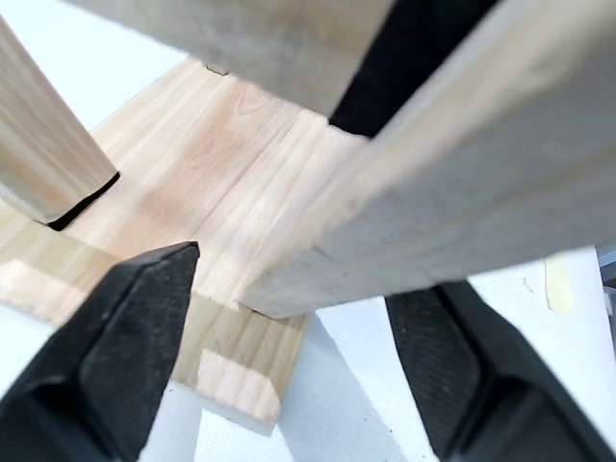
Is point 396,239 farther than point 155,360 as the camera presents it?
No

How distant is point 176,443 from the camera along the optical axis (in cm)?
11.7

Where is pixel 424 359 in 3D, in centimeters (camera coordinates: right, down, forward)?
(2.9, 2.8, 7.1)

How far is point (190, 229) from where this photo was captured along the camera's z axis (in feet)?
0.51

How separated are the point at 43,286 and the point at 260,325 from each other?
0.09 metres

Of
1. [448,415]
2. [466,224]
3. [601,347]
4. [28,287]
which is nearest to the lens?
[466,224]

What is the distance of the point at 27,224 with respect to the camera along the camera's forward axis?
137 mm

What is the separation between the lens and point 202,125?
0.20 meters

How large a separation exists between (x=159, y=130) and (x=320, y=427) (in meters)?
0.20

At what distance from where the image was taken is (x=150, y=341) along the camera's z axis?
7.1 cm

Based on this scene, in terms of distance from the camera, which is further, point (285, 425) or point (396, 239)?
point (285, 425)

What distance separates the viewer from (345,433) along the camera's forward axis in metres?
0.14

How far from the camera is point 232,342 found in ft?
0.43

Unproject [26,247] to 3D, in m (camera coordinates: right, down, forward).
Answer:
(-0.126, 0.002, 0.131)

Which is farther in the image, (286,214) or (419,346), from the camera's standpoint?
(286,214)

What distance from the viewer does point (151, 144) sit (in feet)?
0.60

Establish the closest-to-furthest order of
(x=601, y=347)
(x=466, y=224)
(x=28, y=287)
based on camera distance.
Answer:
(x=466, y=224) < (x=28, y=287) < (x=601, y=347)

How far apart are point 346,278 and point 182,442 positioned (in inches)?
4.23

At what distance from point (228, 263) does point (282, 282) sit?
0.07 metres

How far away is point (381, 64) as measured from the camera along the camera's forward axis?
41mm

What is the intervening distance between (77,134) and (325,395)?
0.17 m

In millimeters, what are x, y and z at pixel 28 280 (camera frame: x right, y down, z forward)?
(-119, 16, 125)
